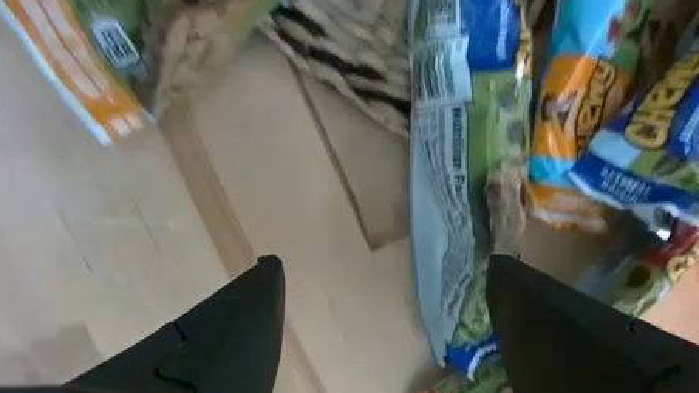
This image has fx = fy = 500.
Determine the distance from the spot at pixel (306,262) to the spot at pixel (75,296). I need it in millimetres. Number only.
69
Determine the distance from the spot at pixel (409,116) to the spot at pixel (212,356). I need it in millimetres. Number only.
110
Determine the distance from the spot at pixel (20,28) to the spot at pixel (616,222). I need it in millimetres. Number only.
174
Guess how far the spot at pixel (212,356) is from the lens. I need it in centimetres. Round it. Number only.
6
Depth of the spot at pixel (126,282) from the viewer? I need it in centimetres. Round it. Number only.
15
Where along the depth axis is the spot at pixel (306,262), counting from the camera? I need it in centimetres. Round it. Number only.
16
